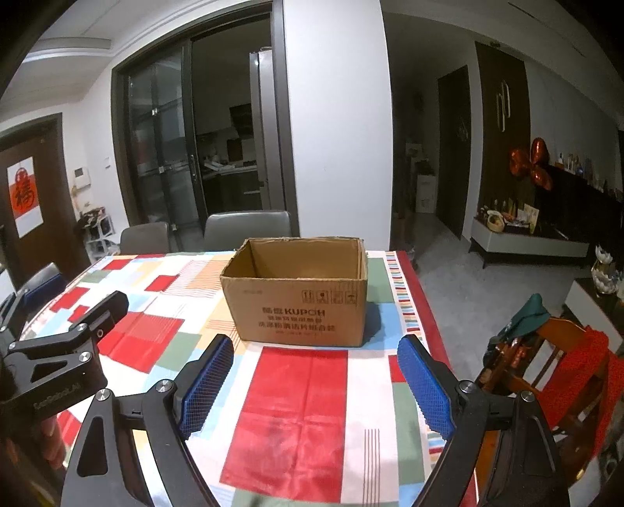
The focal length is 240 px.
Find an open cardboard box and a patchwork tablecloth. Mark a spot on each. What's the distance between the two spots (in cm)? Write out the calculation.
Open cardboard box: pixel (298, 302), depth ≈ 37.3 cm
Patchwork tablecloth: pixel (300, 421), depth ≈ 30.1 cm
Gap in the image plane ≈ 17.0 cm
Depth gap = 37.3 - 30.1 = 7.2 cm
Straight-line distance = √(gap in the image plane² + depth gap²) = √(17.0² + 7.2²) = 18.5 cm
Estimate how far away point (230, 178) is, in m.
3.378
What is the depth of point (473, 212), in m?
2.142
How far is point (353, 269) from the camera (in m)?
0.498
